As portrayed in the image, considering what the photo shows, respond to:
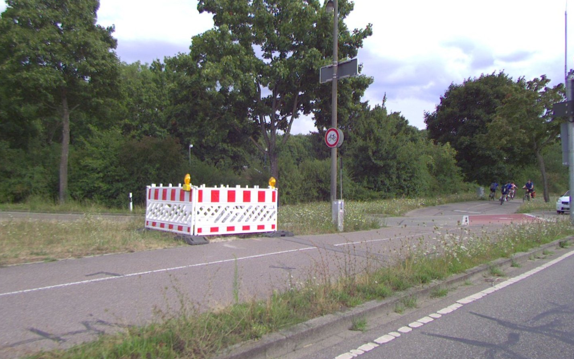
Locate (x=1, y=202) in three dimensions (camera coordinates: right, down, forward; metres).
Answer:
(-16.70, 1.31, 22.34)

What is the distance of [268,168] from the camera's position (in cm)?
2563

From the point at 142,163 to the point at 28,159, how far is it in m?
7.41

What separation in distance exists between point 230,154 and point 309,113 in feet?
52.3

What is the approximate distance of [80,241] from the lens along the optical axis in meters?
7.62

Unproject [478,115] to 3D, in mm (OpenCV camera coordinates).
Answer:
(19008, -6139, 41241)

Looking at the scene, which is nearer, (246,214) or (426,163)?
(246,214)

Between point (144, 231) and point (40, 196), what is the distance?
16.6m

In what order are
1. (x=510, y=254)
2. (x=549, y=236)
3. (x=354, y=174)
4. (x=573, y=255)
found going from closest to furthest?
(x=510, y=254)
(x=573, y=255)
(x=549, y=236)
(x=354, y=174)

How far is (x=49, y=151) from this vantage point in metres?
23.1

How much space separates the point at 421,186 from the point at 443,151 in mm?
8099

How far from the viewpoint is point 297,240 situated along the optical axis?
858 centimetres

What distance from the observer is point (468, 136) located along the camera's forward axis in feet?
132

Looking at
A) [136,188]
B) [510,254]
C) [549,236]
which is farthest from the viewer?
[136,188]

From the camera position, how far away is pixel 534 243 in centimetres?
915

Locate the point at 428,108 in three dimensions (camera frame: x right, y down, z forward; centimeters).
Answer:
(1560, -758, 4546)

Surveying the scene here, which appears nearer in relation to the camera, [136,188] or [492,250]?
[492,250]

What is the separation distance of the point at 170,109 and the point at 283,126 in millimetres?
6144

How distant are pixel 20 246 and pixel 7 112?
75.1ft

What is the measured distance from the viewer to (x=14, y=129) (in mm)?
24668

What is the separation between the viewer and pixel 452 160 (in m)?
35.0

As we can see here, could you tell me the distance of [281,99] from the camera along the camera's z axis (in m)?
21.4
